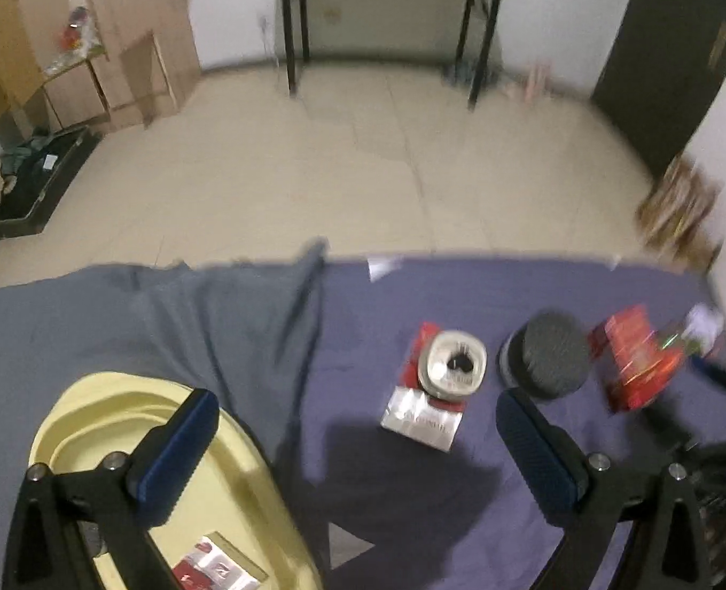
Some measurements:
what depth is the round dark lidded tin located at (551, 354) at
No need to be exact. around 8 inches
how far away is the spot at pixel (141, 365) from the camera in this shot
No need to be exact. around 9 inches
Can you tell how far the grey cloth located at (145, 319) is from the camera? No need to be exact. around 10 inches
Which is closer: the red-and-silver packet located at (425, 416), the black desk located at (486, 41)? the red-and-silver packet
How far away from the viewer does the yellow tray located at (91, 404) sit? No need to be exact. around 7 inches
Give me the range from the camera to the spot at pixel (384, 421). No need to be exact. around 9 inches
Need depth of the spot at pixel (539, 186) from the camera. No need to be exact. around 43 inches
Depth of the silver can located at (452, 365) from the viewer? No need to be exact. around 9 inches
